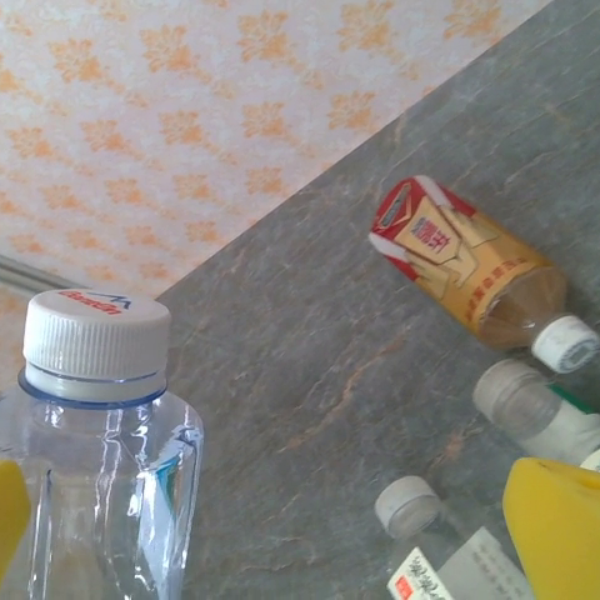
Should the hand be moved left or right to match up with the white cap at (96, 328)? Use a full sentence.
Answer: The side of the gripper that the white cap at (96, 328) is on is the left.
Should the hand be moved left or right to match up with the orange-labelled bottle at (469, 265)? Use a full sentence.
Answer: The side of the gripper that the orange-labelled bottle at (469, 265) is on is the right.
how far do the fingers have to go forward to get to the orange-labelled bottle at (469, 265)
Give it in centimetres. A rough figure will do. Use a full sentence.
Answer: Depth-wise, along the approach, the orange-labelled bottle at (469, 265) lies in front of the fingers by 22 centimeters.
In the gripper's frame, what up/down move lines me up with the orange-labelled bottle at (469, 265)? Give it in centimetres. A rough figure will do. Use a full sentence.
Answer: In the gripper's own frame, the vertical correction needed to align with the orange-labelled bottle at (469, 265) is 5 centimeters down.
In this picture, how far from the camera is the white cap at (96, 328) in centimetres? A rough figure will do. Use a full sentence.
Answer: From the viewpoint of this photo, the white cap at (96, 328) is 11 centimeters away.
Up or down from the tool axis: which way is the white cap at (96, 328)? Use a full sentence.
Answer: To aim directly at the white cap at (96, 328), the end effector must shift, in its own frame, up.
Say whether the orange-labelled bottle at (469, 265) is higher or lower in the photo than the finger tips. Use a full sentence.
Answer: In the photo, the orange-labelled bottle at (469, 265) appears higher than the finger tips.
